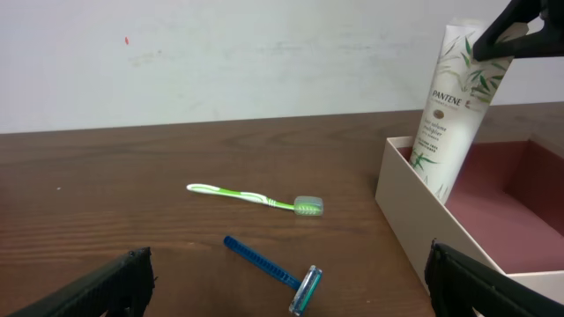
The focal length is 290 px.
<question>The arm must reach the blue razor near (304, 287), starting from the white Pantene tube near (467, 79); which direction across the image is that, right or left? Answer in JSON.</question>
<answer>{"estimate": "left"}</answer>
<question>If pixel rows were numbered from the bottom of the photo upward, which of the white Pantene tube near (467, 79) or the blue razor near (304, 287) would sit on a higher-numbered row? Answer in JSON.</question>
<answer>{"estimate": "the white Pantene tube"}</answer>
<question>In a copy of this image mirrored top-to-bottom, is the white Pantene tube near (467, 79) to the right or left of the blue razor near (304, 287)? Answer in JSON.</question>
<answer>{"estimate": "right"}</answer>
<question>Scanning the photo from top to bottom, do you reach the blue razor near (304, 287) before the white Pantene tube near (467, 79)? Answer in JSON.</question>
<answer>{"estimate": "no"}</answer>
